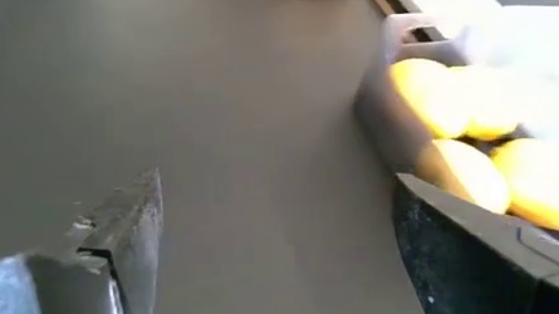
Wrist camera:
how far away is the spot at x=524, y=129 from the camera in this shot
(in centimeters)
37.1 cm or so.
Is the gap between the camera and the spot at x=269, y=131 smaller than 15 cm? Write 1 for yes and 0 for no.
0
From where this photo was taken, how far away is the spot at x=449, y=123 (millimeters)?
Close to 320 mm.
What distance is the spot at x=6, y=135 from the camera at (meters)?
Around 0.265 m.
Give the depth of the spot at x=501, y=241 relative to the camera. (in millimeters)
I'd estimate 70 mm.
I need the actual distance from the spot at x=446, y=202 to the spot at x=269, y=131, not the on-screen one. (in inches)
The distance is about 9.7 in.
